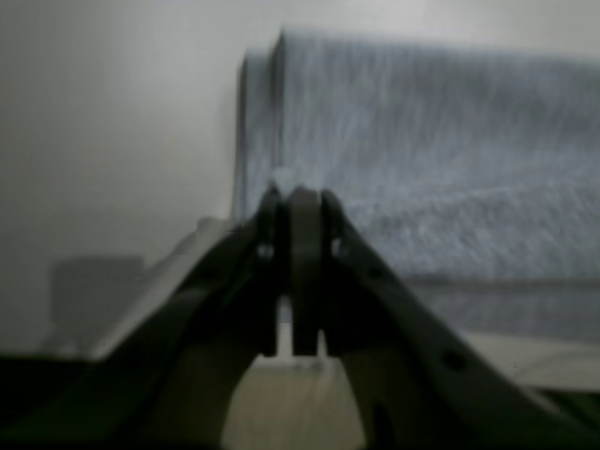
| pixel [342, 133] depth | 192mm |
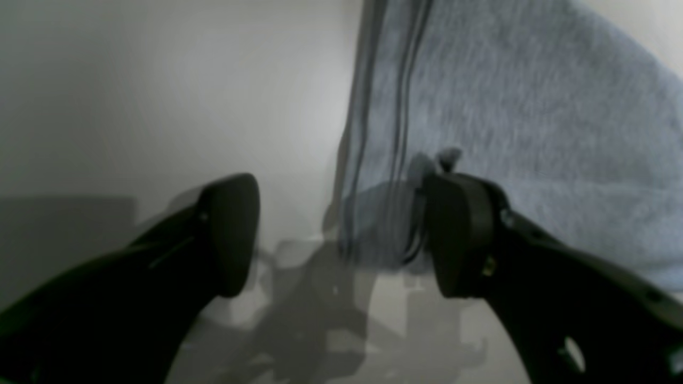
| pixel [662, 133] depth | 149mm |
